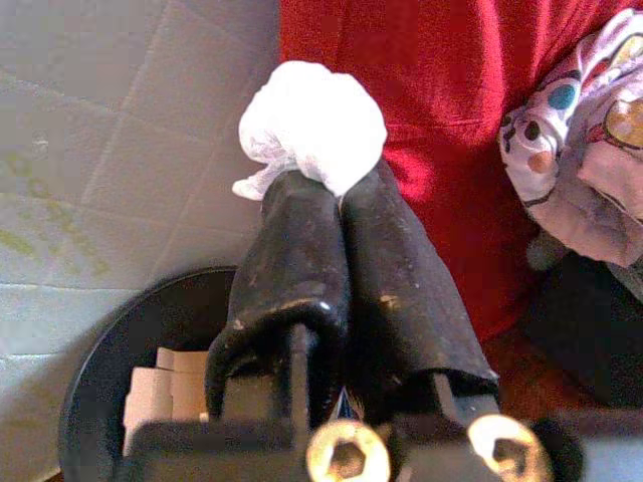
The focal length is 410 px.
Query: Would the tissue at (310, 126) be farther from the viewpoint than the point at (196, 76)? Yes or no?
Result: no
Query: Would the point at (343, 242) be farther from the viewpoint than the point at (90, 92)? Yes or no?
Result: no
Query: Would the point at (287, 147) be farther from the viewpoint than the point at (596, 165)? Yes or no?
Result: no
